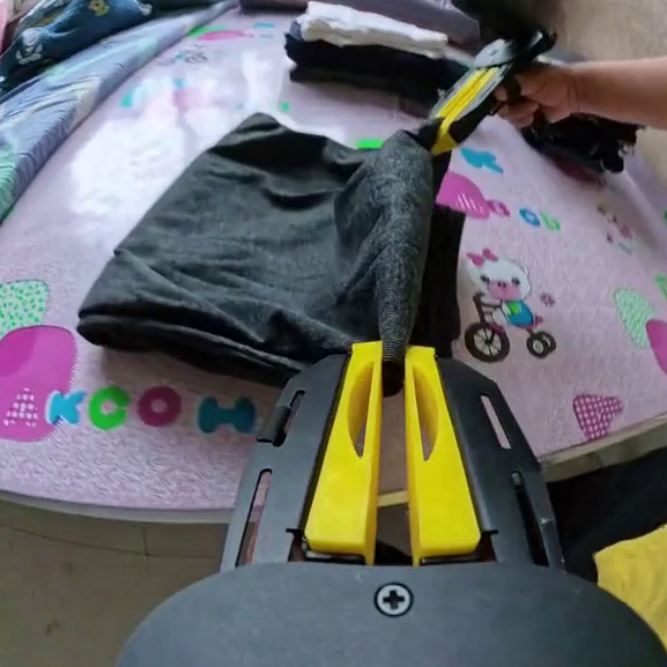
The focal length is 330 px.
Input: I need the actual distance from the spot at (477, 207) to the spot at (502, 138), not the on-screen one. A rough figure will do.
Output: My estimate is 15 inches.
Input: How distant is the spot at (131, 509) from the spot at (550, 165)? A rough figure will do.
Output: Around 41 inches, point to point.
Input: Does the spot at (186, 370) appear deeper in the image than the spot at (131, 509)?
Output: Yes.
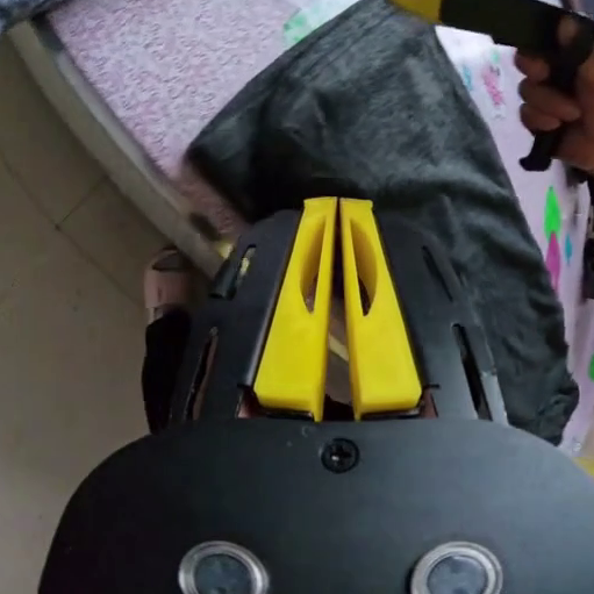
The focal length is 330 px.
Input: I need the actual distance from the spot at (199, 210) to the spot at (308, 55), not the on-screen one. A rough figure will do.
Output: My estimate is 6 inches.
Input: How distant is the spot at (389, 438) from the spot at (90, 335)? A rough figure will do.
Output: Around 43 inches, point to point.
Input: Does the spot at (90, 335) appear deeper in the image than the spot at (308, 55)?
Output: Yes.
